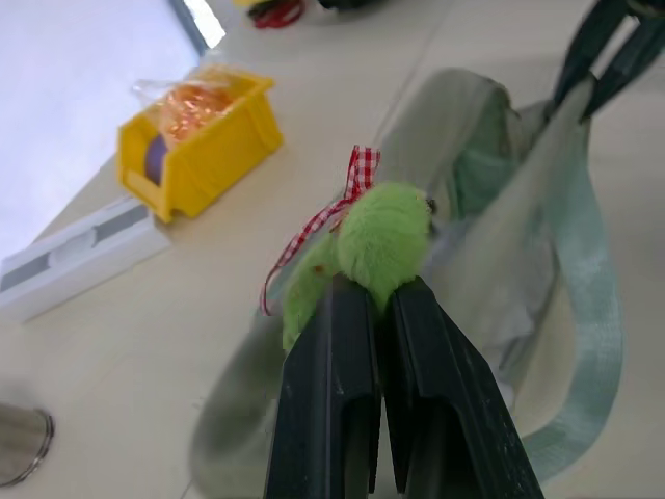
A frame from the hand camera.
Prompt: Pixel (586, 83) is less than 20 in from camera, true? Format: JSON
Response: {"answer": true}

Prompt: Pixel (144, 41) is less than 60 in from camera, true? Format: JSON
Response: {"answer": true}

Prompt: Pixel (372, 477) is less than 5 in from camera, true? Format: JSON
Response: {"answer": true}

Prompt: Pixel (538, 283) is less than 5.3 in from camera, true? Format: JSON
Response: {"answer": false}

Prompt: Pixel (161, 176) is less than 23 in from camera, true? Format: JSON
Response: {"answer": true}

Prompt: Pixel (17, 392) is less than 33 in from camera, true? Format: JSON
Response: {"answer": true}

